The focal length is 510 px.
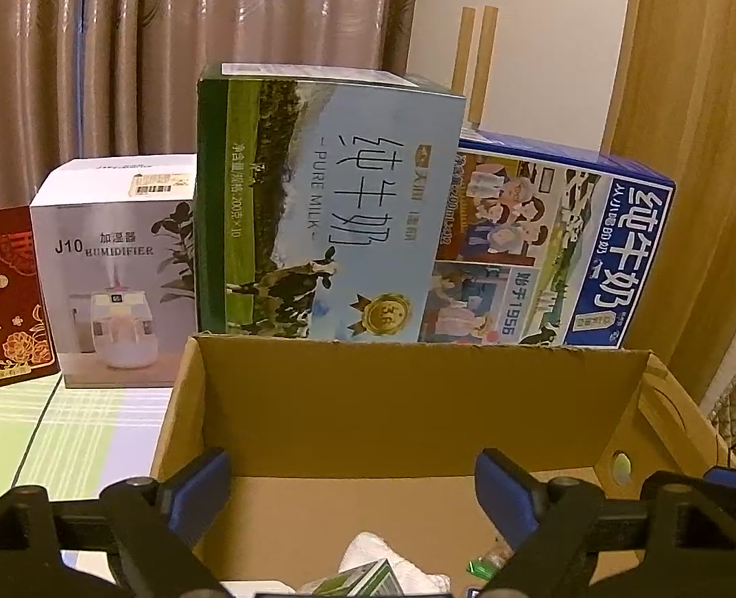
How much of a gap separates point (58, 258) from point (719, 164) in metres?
0.837

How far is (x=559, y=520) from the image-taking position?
0.262 ft

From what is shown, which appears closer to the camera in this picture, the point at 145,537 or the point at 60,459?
the point at 145,537

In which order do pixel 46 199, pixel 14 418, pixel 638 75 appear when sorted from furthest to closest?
1. pixel 638 75
2. pixel 14 418
3. pixel 46 199

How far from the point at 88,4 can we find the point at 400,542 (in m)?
1.259

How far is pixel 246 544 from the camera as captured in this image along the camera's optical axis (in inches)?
12.29

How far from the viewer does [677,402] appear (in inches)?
12.18

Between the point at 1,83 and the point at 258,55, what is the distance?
0.685 meters

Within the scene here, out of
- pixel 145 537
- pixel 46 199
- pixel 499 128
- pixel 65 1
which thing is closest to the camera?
pixel 145 537

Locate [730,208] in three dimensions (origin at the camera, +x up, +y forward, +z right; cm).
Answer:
(15.7, 67.2, 58.9)

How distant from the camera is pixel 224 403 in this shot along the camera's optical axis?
1.052 ft

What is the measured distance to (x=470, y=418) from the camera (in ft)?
1.163

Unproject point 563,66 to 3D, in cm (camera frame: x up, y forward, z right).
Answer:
(32.9, 63.0, 27.4)

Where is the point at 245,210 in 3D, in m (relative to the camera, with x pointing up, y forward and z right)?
(0.068, 0.375, -0.091)

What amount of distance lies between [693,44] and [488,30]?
382 millimetres

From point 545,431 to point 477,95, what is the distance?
67.4cm

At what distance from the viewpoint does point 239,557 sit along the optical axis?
301 mm

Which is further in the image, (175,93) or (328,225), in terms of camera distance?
(175,93)

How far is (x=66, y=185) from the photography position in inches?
13.85

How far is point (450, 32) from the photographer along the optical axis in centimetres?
95.8

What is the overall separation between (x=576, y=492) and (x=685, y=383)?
98.3 centimetres

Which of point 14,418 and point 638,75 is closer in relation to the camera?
point 14,418

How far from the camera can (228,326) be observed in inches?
16.70
